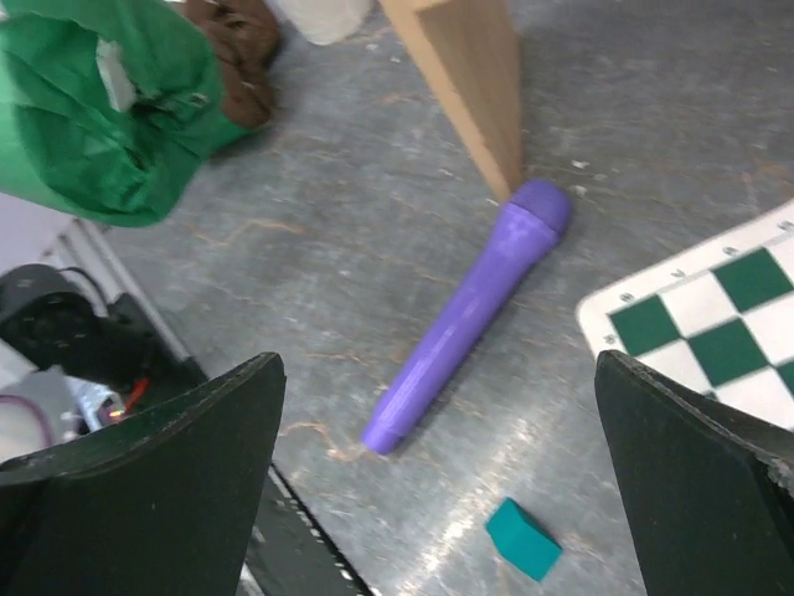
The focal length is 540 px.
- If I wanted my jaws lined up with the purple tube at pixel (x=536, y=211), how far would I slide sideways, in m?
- Right: 0.067 meters.
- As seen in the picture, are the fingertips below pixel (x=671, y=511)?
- No.
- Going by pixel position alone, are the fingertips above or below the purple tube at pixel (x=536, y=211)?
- Below.
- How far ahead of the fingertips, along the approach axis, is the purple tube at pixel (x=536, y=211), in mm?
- Approximately 210 millimeters.
